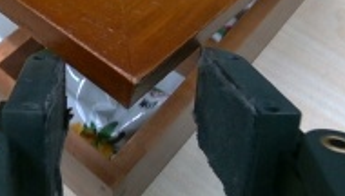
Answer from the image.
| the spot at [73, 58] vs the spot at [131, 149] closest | the spot at [73, 58] |
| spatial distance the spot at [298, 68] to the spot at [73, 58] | 152 millimetres |
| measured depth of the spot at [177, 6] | 106 millimetres |
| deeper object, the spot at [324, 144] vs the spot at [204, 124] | the spot at [204, 124] |
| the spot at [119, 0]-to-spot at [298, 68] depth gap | 114 millimetres |
